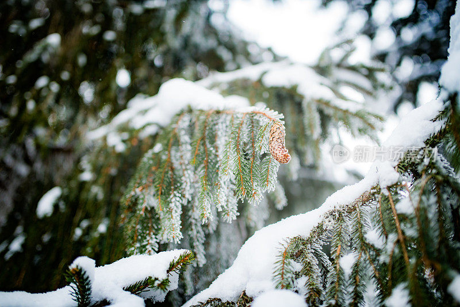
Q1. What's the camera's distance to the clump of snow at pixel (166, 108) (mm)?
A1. 578

